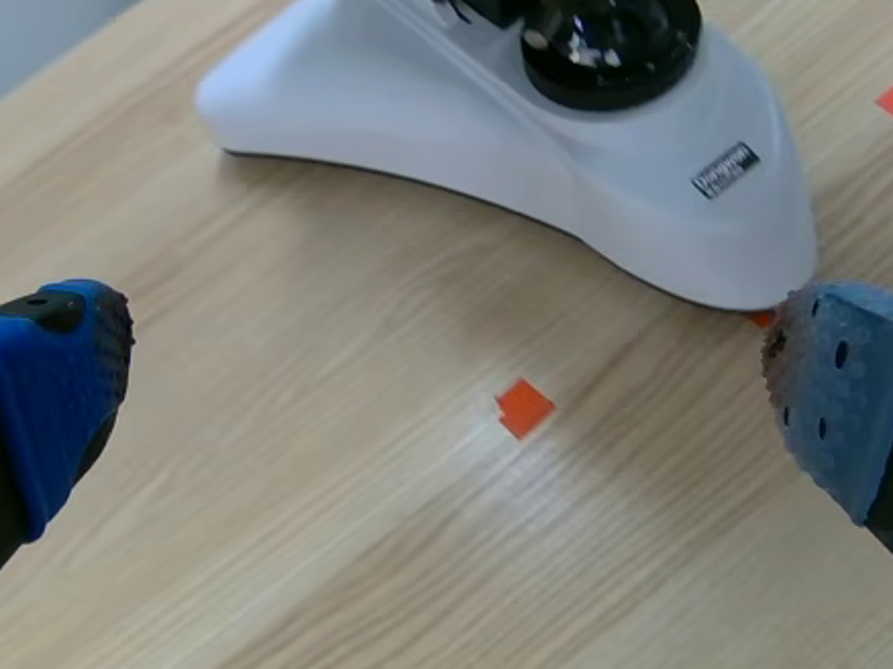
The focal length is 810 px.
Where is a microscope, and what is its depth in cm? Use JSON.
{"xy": [496, 49], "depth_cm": 31.4}
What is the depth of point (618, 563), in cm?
28.1
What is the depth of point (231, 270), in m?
0.393
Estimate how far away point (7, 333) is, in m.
0.090
